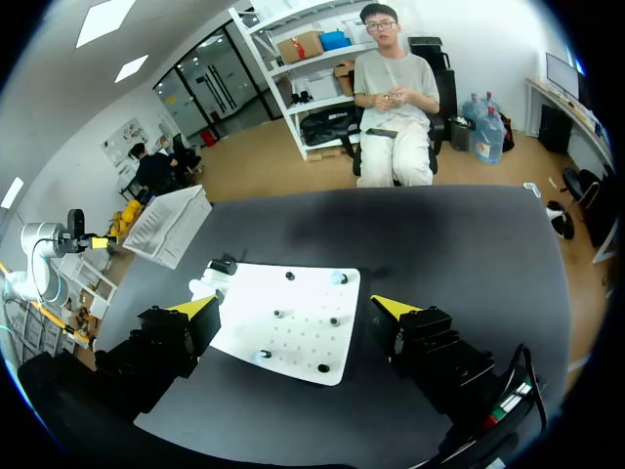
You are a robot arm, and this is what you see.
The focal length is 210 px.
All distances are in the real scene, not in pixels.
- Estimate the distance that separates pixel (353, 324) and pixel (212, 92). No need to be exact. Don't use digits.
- Four hundred sixty-two centimetres.
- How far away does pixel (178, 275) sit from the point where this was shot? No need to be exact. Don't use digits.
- Forty-three centimetres.
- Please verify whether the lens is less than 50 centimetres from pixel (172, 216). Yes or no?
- No.
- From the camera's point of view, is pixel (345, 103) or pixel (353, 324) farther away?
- Pixel (345, 103).
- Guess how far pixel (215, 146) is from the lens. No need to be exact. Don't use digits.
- Four hundred four centimetres.
